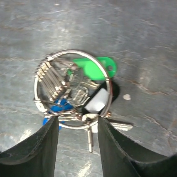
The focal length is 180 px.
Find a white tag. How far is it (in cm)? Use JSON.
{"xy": [97, 101], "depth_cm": 18.6}
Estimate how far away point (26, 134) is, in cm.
22.5
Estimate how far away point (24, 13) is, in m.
0.179
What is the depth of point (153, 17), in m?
0.155
